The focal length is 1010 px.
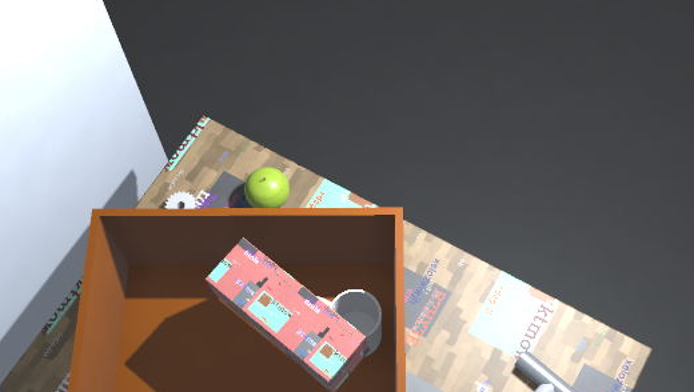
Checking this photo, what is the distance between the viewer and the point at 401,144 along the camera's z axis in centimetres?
242.1

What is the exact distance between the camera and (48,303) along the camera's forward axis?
1724 mm

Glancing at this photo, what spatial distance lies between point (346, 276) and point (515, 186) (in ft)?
3.344

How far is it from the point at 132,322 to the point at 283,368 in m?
0.223

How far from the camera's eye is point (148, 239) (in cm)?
136.9

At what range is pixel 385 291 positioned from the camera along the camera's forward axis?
1.423 metres

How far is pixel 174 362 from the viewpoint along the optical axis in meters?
1.389

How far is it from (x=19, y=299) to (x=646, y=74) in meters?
1.596

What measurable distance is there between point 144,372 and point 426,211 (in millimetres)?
1083

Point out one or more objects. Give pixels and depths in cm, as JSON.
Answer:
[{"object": "box", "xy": [288, 315], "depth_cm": 125.1}]

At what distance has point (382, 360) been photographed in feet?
4.526

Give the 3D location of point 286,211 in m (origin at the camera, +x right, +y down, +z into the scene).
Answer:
(-0.078, 0.020, 1.297)

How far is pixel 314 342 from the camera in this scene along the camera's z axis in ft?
4.054

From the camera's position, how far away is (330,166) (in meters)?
2.403

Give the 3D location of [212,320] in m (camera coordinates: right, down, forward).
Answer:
(-0.186, 0.174, 1.413)
